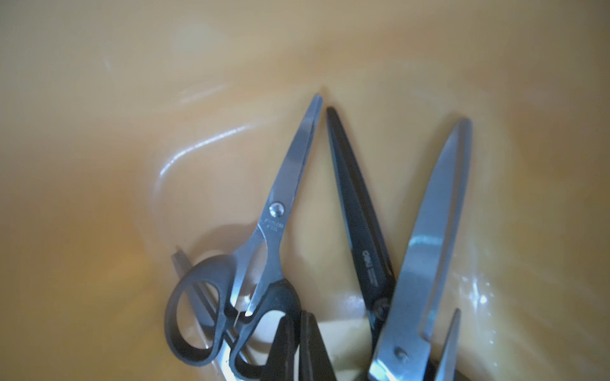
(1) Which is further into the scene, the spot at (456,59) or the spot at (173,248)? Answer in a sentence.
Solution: The more distant is the spot at (173,248).
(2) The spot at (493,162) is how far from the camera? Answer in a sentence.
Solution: The spot at (493,162) sits about 3.0 inches away.
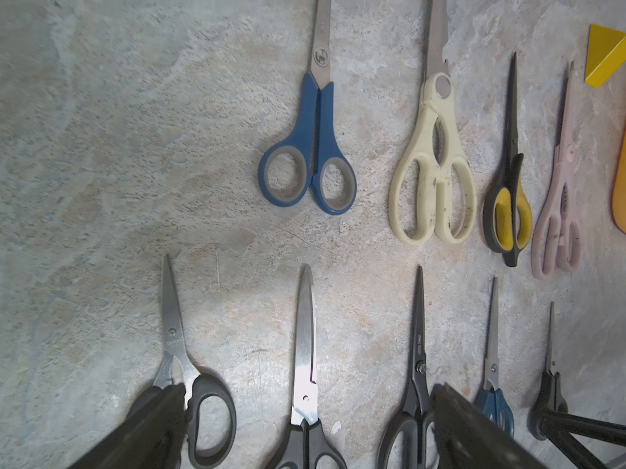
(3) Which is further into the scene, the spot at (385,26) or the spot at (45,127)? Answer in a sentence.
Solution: The more distant is the spot at (385,26).
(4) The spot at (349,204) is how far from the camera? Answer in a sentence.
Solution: The spot at (349,204) sits about 6.8 inches away.
